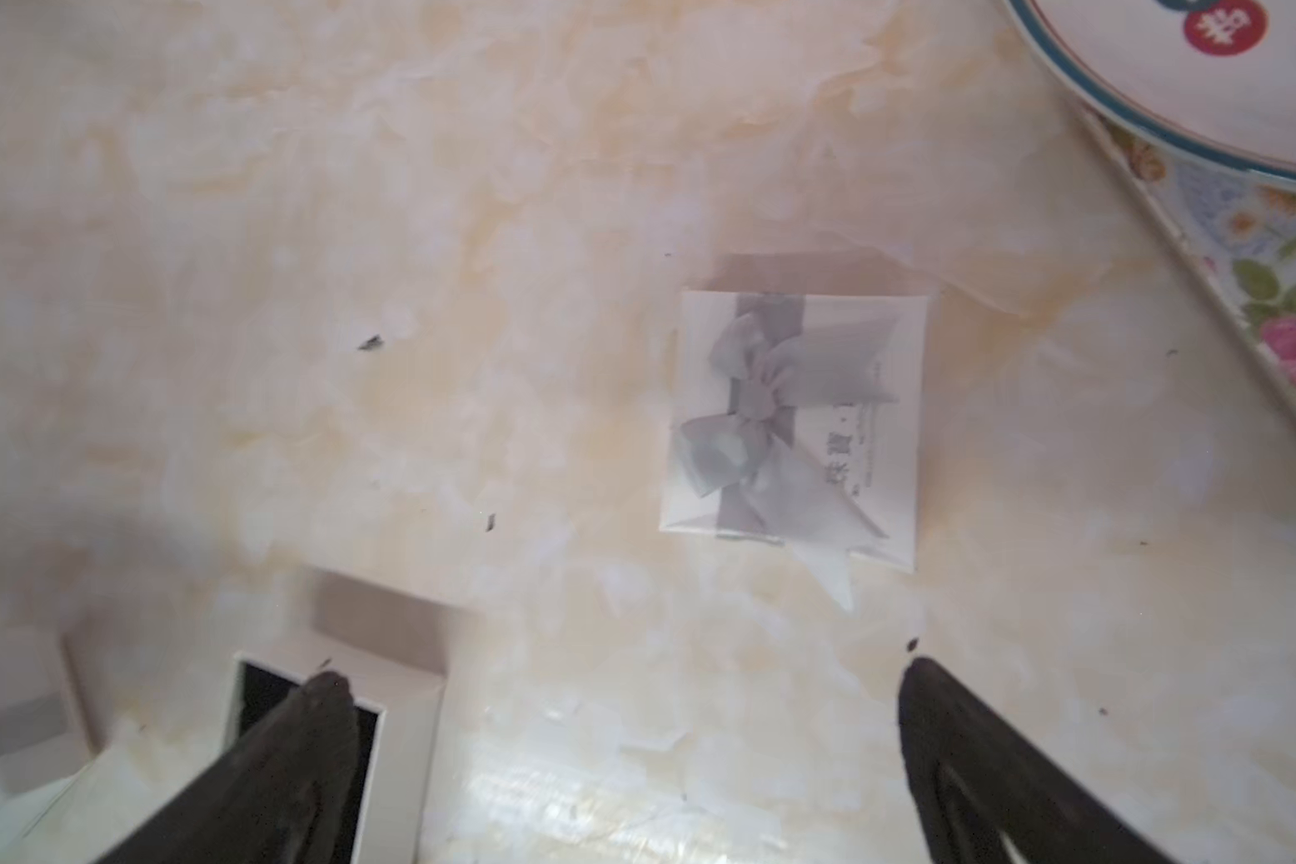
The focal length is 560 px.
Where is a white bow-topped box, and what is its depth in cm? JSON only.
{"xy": [821, 456], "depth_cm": 16.8}
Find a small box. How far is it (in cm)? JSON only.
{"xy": [393, 692], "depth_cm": 20.6}
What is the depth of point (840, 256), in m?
0.20
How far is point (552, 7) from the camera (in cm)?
25.2
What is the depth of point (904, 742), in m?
0.10
